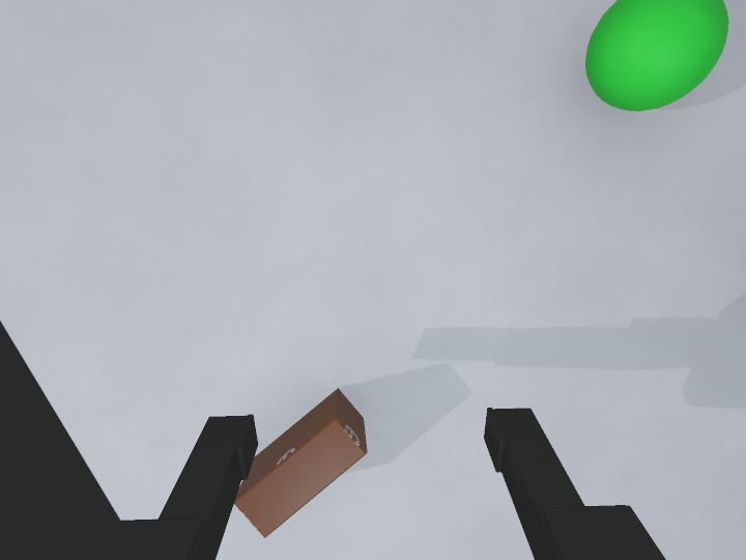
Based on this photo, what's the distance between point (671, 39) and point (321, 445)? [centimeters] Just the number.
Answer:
21.2
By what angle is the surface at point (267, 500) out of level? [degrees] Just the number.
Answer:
0
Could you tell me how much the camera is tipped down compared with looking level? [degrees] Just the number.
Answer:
86
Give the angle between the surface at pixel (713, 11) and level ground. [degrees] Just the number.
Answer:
12
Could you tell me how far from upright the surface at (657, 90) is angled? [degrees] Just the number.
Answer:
25
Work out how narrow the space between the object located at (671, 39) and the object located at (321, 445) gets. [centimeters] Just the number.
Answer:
18.6
